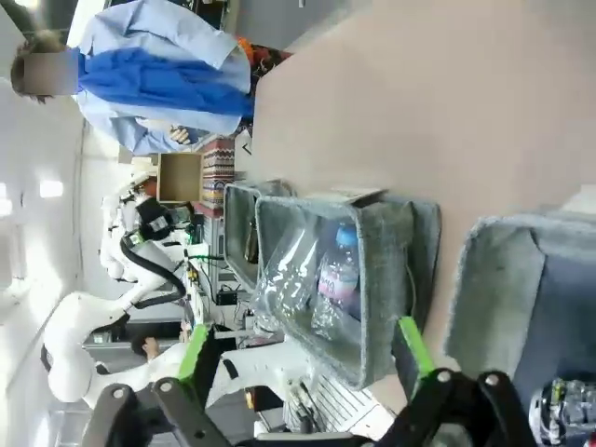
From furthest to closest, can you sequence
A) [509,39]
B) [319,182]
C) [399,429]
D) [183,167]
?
[183,167] → [319,182] → [509,39] → [399,429]

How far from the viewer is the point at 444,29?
32.1 cm

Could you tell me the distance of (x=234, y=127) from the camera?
42.55 inches

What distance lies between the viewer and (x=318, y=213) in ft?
1.325

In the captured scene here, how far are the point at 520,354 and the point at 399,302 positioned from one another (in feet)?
0.460

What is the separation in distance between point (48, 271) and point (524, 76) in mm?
4591

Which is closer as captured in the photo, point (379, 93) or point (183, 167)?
point (379, 93)

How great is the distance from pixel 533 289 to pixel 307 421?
85.2 cm

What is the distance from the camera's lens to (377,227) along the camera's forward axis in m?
0.318

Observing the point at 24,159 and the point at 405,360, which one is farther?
the point at 24,159

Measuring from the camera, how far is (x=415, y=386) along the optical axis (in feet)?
0.329

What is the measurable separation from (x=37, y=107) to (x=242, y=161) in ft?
9.664

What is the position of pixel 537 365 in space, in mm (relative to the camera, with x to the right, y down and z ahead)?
(212, 120, 228)

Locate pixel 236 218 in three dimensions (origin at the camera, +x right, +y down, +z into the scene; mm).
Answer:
(-174, -32, 921)

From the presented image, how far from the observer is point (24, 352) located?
7.586ft

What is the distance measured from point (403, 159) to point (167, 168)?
94.94 inches

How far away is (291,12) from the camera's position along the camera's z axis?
2.619m

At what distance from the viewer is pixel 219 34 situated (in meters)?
0.892

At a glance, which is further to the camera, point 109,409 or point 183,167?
point 183,167

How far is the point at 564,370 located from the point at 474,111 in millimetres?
265

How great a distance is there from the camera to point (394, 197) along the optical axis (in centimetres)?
41.9

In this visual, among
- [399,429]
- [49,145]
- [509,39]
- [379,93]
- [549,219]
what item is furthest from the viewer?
[49,145]

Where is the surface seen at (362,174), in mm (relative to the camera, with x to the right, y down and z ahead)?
(95, -82, 487)
